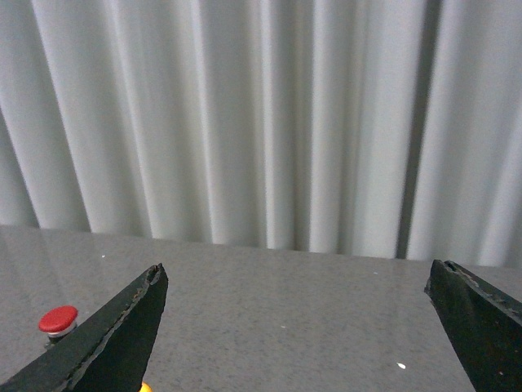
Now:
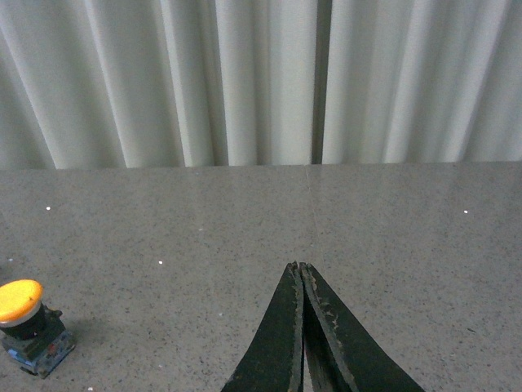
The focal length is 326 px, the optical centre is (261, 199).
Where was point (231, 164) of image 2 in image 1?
[312, 251]
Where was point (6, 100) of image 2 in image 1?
[122, 180]
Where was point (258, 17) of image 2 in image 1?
[350, 122]
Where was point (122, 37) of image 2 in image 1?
[225, 136]
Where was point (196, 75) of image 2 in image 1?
[286, 170]
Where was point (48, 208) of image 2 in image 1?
hidden
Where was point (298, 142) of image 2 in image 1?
[382, 238]
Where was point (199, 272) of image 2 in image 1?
[282, 383]
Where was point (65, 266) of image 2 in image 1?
[157, 354]
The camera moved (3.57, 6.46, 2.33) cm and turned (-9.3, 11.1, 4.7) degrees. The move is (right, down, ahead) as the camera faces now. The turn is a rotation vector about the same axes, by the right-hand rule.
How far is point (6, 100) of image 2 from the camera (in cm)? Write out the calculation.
In image 1: (122, 180)
Lens distortion: small
Corrected for the turn = (122, 180) rotated by (9.3, -11.1, -4.7) degrees = (32, 137)
Parallax in y = 137 - 100 = 37 px
Pixels from centre = 137 - 199 = -62 px
Depth = (focal length · move down - pixels from centre · move ahead) / parallax = (326 · 6.46 - (-62) · 2.33) / 37 = (2105.96 - (-144.46)) / 37 = 2250.42 / 37 = 60.8 cm
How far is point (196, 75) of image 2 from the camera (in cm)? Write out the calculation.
In image 1: (286, 170)
Lens distortion: small
Corrected for the turn = (286, 170) rotated by (9.3, -11.1, -4.7) degrees = (218, 116)
Parallax in y = 116 - 75 = 41 px
Pixels from centre = 116 - 199 = -83 px
Depth = (focal length · move down - pixels from centre · move ahead) / parallax = (326 · 6.46 - (-83) · 2.33) / 41 = (2105.96 - (-193.39)) / 41 = 2299.35 / 41 = 56.1 cm
